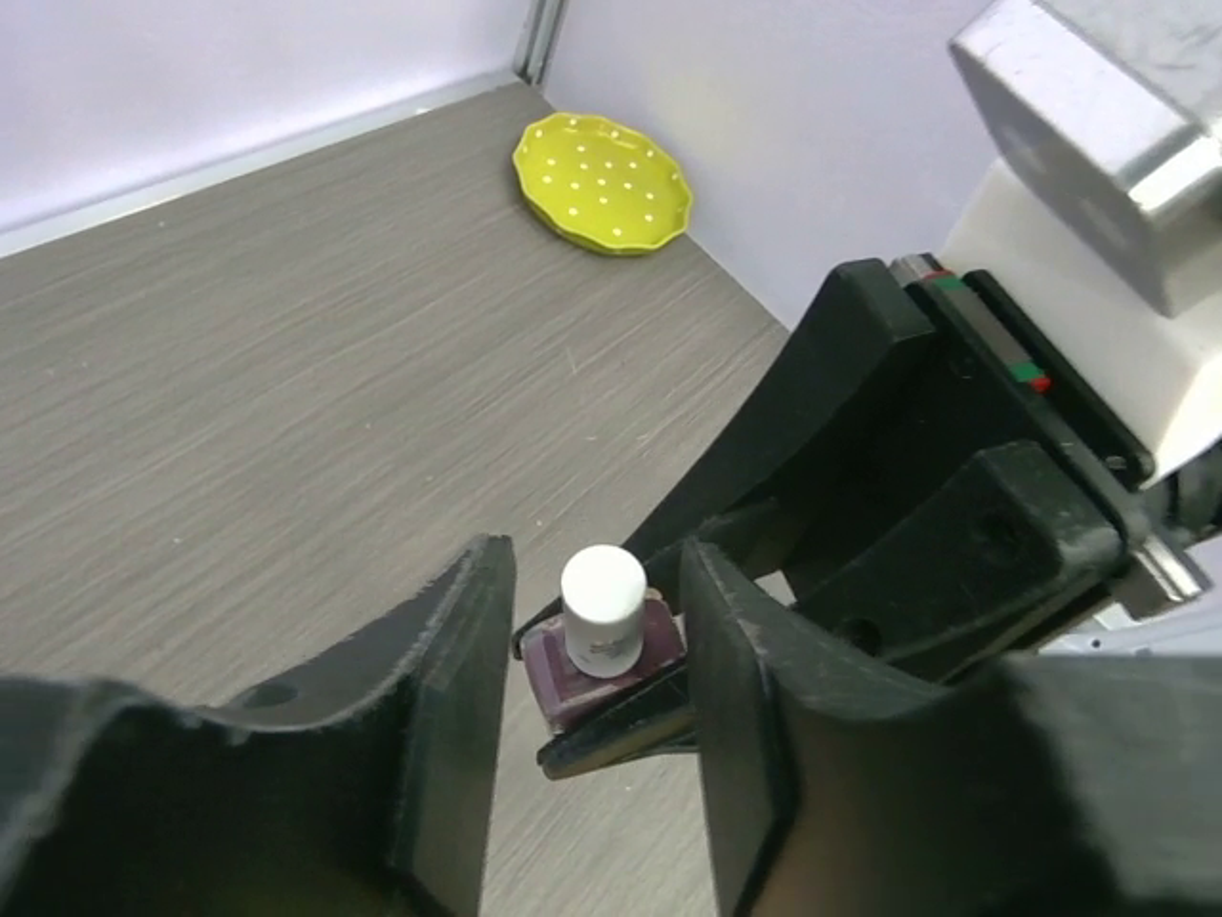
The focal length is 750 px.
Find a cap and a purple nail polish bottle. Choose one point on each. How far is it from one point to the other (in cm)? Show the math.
Cap: pixel (604, 577), depth ~ 13.7 cm
Purple nail polish bottle: pixel (613, 635), depth ~ 14.1 cm
Difference across the image ~ 1.1 cm
Depth difference = 14.1 - 13.7 = 0.4 cm
Straight-line distance = sqrt(difference across the image**2 + depth difference**2) = sqrt(1.1**2 + 0.4**2) = 1.2 cm
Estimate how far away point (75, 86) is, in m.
0.54
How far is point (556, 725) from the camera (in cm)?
16.5
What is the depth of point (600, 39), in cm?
81.5
